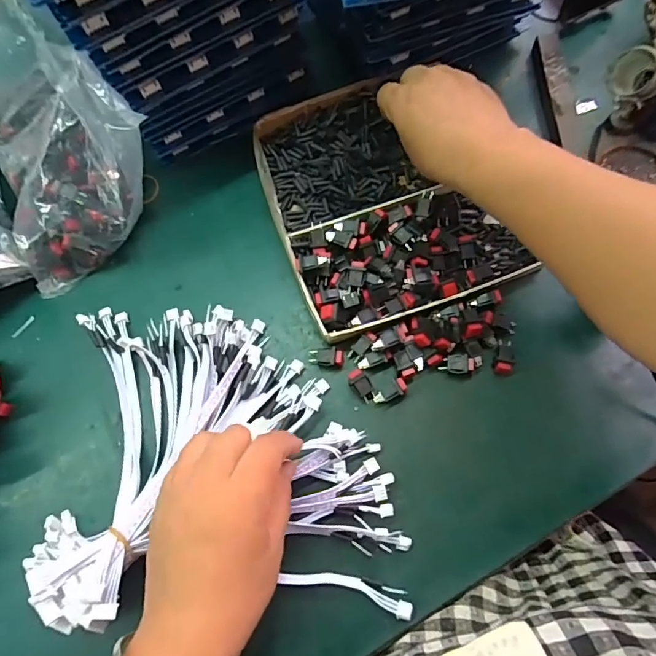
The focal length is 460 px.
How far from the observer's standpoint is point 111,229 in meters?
0.358

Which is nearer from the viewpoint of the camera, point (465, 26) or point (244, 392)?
point (244, 392)

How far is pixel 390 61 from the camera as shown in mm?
394

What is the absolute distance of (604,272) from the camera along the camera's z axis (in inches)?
9.95

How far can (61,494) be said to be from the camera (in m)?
0.330

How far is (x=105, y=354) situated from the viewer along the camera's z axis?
0.348 meters

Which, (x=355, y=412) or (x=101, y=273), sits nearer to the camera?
(x=355, y=412)

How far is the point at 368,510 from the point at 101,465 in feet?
0.643

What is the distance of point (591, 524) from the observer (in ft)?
1.276

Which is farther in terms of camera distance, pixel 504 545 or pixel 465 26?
pixel 465 26

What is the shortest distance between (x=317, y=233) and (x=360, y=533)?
0.717 feet

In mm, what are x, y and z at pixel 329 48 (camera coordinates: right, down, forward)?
(1, -250, 407)

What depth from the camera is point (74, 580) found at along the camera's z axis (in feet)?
0.893

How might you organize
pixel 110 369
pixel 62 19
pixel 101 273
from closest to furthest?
1. pixel 62 19
2. pixel 110 369
3. pixel 101 273

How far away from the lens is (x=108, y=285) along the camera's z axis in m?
0.376

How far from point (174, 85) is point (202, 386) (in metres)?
0.231

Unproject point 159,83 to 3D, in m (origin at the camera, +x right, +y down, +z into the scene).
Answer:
(-0.127, -0.184, 0.343)

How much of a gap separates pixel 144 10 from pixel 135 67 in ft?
0.138

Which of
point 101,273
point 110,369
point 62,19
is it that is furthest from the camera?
point 101,273

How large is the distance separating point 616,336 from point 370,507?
0.597ft

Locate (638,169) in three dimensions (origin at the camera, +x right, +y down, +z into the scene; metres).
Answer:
(0.260, -0.132, 0.381)

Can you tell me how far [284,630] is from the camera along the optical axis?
0.295m

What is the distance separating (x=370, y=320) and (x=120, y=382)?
0.631 ft
